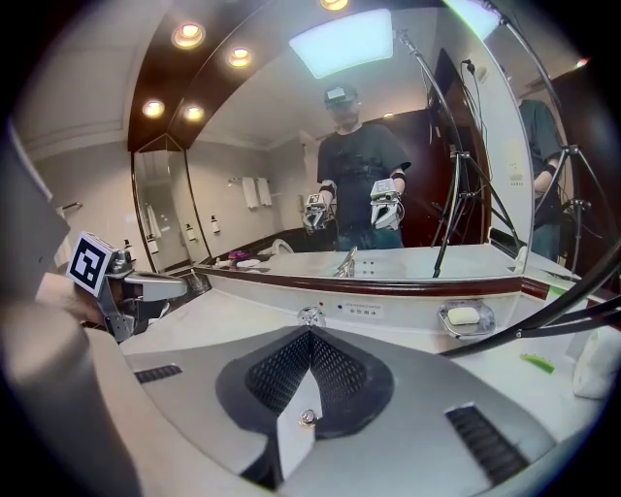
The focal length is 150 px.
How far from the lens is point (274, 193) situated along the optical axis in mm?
1955

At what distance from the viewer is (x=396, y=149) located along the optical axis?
2.058 feet

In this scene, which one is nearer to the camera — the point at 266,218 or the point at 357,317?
the point at 357,317

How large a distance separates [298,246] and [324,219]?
1.467 m

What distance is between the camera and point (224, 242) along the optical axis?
54.52 inches

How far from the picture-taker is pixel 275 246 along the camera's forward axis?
1721 mm

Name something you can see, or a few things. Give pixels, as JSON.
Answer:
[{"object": "soap dish", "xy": [486, 318]}, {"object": "soap bar", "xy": [465, 316]}]

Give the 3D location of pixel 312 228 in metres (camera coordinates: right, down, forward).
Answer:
(0.004, -0.095, 0.623)

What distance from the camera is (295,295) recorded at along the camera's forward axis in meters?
0.418

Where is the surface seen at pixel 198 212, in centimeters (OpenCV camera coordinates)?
(-106.6, -36.4, 115.1)

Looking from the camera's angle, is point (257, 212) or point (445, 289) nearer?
point (445, 289)

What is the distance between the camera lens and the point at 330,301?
1.193 ft

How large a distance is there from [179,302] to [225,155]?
1.565 m

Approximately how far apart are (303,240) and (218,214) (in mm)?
1152

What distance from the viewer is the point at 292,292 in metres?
0.421

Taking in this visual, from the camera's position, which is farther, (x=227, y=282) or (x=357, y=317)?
(x=227, y=282)

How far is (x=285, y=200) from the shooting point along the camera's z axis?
1966 millimetres

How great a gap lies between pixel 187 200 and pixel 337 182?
4.289 feet
